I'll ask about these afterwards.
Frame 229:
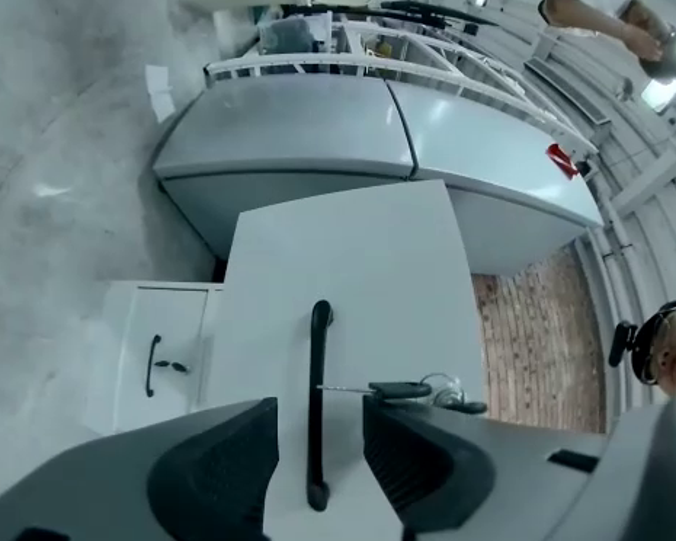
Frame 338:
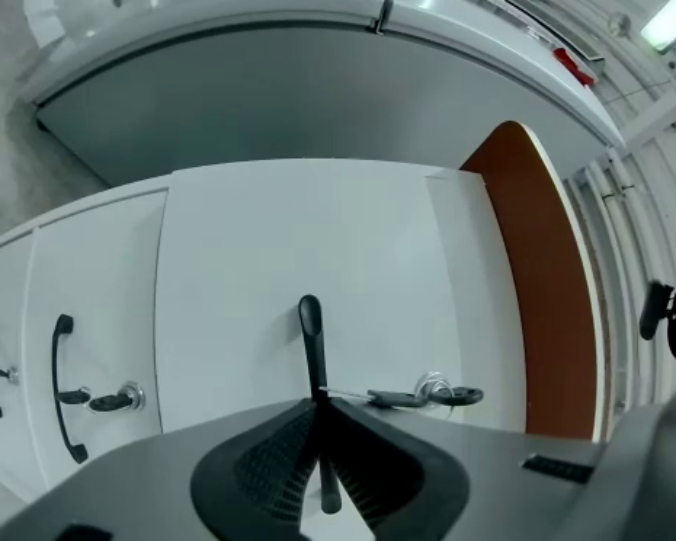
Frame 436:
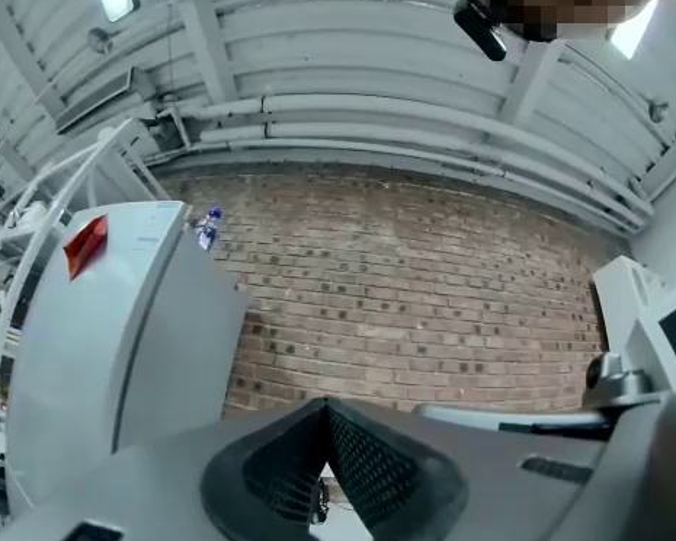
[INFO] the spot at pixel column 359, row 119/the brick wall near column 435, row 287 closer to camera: The brick wall near column 435, row 287.
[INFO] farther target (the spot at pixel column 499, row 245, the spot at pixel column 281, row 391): The spot at pixel column 499, row 245.
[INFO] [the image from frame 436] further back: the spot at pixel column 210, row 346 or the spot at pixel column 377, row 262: The spot at pixel column 377, row 262.
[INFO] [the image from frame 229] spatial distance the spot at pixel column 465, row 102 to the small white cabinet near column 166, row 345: 47.2 in.
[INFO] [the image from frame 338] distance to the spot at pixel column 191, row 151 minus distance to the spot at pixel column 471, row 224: 10.5 in.
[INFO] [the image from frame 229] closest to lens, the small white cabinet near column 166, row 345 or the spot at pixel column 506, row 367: The small white cabinet near column 166, row 345.
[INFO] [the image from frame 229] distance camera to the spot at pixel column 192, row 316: 13.7 in.
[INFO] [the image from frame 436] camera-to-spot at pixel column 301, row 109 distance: 45.1 in.
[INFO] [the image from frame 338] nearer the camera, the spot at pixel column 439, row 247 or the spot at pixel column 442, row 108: The spot at pixel column 439, row 247.
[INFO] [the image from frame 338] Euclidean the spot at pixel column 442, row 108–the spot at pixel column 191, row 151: 22.3 in.
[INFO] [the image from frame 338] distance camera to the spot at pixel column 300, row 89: 13.5 in.
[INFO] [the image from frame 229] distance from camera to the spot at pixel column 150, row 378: 11.4 in.
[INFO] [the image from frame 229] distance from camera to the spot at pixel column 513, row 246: 30.5 in.
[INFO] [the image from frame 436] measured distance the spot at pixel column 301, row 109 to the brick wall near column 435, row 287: 48.5 in.
